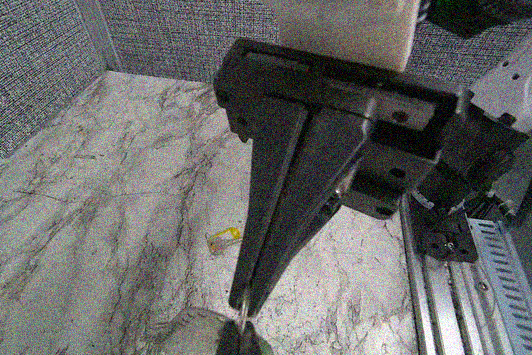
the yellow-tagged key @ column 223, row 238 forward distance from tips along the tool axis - 247mm
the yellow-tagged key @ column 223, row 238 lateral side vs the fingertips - left
